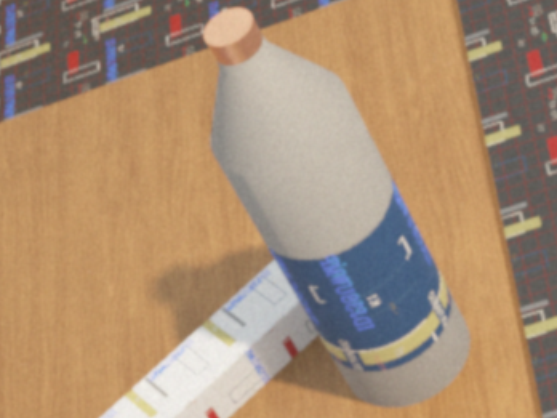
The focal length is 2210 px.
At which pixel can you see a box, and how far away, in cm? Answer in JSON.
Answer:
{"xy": [205, 380], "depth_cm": 146.6}

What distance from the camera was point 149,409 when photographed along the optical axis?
4.817 ft

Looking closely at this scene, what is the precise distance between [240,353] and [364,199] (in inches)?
7.84

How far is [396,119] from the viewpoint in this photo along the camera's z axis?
1619mm

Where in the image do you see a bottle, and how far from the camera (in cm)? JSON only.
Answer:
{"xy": [332, 218], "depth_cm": 131.1}

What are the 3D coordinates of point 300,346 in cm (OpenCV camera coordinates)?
(1.5, 9.4, 150.1)

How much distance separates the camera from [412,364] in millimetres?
1409

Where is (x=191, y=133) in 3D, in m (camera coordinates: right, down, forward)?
(-0.067, -0.058, 1.695)

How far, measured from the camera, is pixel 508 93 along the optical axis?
2878 millimetres

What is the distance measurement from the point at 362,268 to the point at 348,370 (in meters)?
0.109

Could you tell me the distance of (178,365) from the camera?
1484 mm

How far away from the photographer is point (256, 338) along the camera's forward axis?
147.4 centimetres

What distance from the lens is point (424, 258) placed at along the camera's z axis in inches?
54.63

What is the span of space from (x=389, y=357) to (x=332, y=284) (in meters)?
0.080

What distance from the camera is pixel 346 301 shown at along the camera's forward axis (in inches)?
53.60
